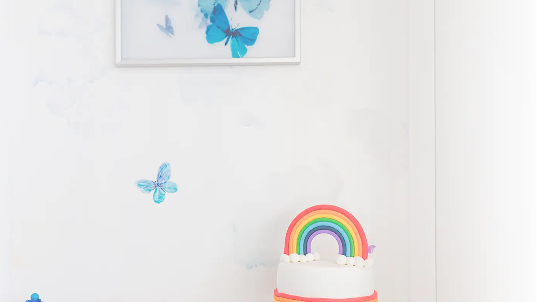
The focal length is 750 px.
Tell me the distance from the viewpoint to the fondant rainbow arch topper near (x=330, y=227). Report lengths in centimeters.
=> 137.8 centimeters
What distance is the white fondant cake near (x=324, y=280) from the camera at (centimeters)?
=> 130.5 centimeters
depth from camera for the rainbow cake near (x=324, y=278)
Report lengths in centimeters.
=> 130.5 centimeters
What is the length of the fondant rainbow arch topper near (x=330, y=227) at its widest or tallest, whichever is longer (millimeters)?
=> 164 millimeters
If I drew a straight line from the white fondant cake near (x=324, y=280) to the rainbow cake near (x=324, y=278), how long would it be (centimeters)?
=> 0.4 centimeters
